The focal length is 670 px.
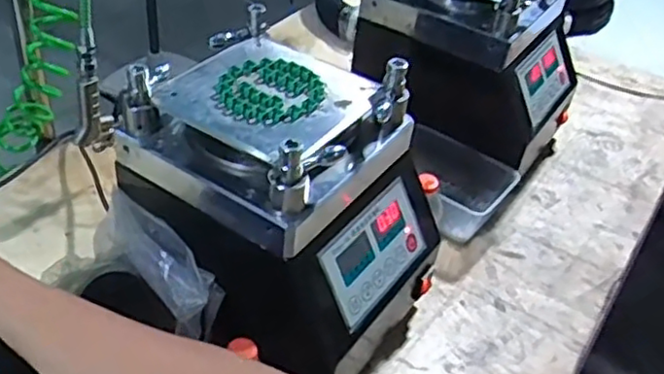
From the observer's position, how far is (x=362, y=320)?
0.643 metres

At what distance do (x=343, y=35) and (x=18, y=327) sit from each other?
1012 mm

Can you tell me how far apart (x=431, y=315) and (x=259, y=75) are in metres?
0.358

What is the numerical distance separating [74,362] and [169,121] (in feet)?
1.023

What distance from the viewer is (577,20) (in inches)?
56.54

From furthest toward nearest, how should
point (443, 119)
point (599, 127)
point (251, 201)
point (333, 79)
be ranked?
point (599, 127) > point (443, 119) > point (333, 79) > point (251, 201)

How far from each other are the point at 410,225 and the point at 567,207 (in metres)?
0.373

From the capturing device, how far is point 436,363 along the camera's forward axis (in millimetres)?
748

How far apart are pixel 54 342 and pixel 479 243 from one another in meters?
0.651

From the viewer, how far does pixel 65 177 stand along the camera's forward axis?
913mm

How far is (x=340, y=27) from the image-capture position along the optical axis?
1.287 m

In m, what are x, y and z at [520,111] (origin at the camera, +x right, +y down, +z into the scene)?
(0.249, -0.101, 0.906)

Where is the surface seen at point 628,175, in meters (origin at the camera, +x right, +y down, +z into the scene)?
(0.454, -0.018, 1.061)

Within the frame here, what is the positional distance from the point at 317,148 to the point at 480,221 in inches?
14.93

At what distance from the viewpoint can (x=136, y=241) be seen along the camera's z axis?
0.629m

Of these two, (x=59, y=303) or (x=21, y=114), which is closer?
(x=59, y=303)

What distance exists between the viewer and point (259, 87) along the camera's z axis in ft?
2.084

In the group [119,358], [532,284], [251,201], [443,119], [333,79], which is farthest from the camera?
[443,119]

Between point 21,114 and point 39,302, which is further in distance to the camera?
point 21,114

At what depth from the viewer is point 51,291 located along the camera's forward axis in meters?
0.379

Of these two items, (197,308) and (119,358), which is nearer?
(119,358)

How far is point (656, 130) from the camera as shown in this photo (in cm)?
115.4

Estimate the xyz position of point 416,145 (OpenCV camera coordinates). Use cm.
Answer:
(12.6, -6.3, 101.0)
